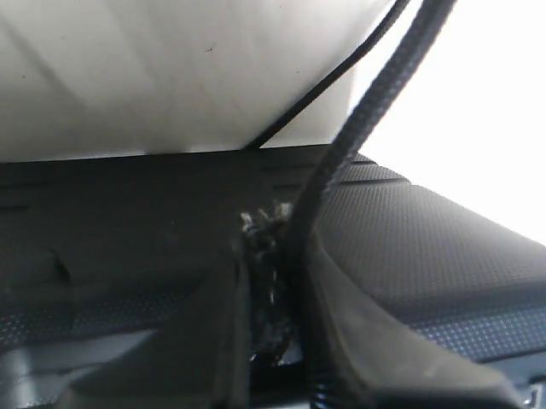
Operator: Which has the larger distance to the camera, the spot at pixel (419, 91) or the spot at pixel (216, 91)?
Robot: spot at pixel (419, 91)
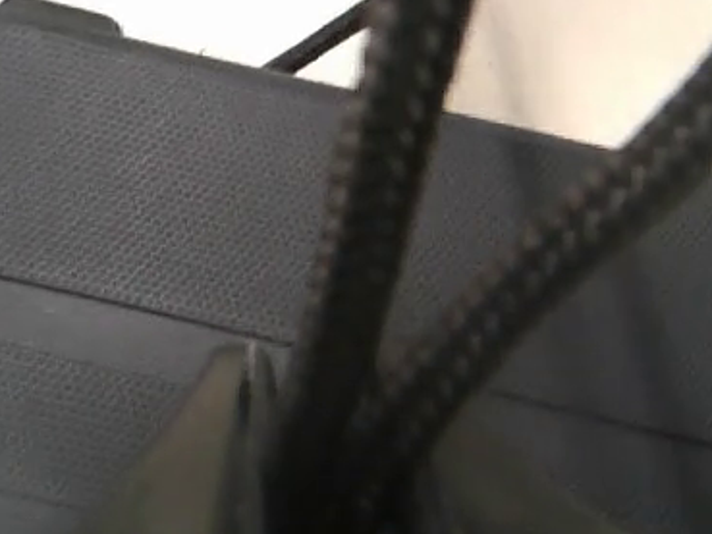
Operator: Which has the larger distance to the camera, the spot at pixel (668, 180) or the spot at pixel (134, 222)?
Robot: spot at pixel (134, 222)
